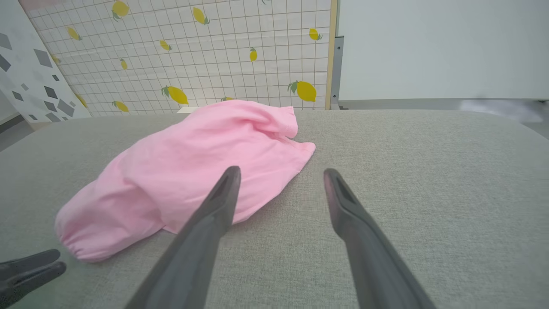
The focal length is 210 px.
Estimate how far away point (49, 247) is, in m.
0.21
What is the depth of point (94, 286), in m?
0.18
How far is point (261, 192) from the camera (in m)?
0.21
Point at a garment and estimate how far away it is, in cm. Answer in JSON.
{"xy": [147, 192], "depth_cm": 18.5}
